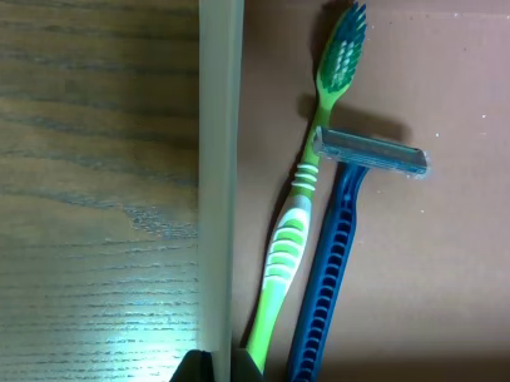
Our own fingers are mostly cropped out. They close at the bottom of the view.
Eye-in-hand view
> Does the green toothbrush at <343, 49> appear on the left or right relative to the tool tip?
Right.
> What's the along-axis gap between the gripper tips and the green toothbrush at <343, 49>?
About 8.4 cm.
